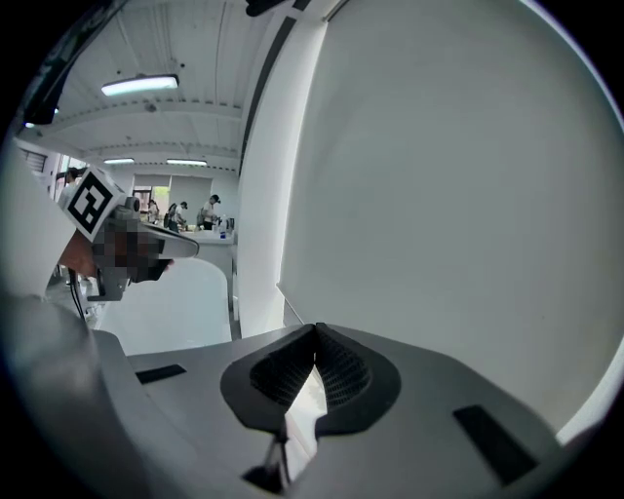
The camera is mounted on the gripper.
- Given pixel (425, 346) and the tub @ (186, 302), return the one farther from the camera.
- The tub @ (186, 302).
